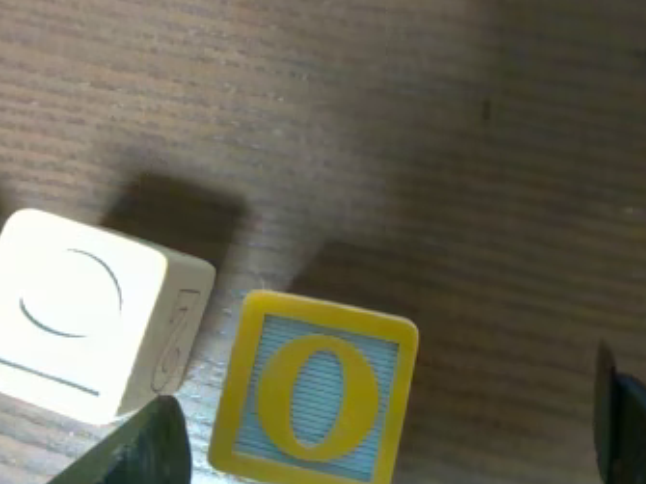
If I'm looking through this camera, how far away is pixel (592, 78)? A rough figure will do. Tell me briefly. Depth: 0.13 m.
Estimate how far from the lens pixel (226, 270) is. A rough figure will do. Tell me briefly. 0.14 m.
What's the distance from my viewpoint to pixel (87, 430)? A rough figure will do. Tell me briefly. 0.14 m from the camera.
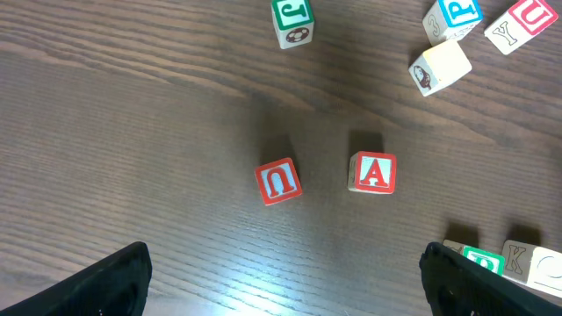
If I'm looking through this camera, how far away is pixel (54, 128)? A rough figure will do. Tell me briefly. Depth: 0.26 m.
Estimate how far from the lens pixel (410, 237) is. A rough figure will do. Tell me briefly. 0.24 m.
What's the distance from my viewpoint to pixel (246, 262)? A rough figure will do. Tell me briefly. 0.24 m from the camera.
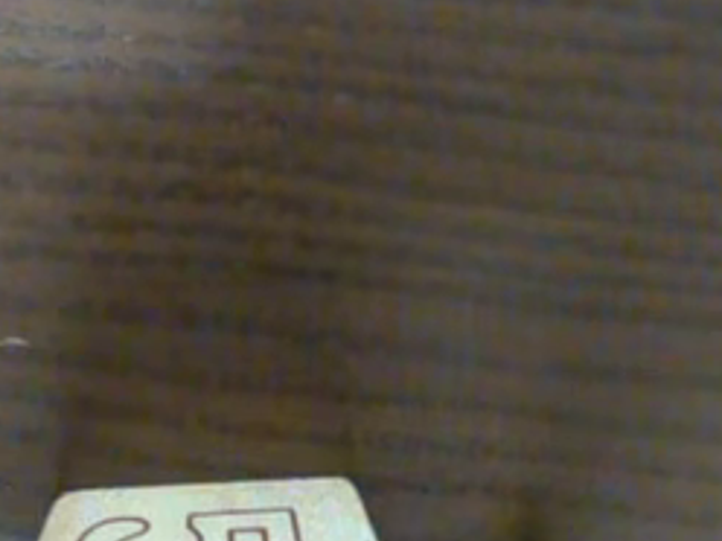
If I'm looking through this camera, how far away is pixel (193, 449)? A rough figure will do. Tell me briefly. Depth: 0.09 m.
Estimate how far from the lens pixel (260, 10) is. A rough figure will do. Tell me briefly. 0.09 m.
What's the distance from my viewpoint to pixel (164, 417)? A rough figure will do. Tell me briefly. 0.09 m from the camera.
